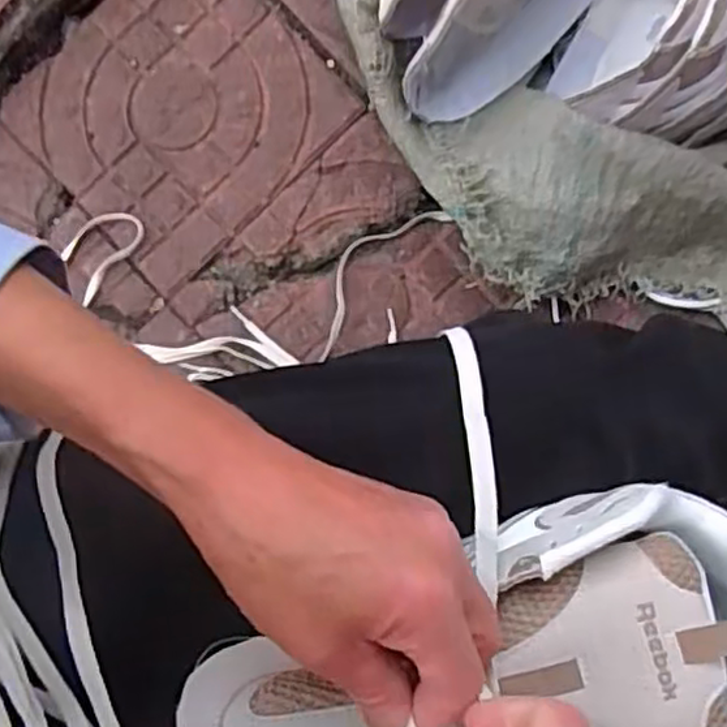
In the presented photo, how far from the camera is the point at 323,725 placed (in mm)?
298

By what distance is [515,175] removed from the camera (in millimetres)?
678

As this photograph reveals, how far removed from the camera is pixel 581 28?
73.7 centimetres

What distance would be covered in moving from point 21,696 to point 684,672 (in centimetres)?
25.8

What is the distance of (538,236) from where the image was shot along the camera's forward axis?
2.235ft

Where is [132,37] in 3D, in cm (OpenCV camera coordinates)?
(-21.3, -29.9, 81.7)

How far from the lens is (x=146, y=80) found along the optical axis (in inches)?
31.79

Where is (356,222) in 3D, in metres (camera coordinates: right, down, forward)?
(-0.005, -0.124, 0.771)

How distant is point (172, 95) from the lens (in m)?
0.803

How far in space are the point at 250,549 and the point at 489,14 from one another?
1.901ft

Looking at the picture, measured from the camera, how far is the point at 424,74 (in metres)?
0.719

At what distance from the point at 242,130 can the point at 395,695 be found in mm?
623

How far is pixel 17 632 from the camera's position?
0.350 meters

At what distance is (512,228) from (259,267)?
0.765ft

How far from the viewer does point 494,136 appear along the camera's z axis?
2.268 ft

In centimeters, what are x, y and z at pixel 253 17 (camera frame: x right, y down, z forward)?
(-9.9, -31.2, 80.2)
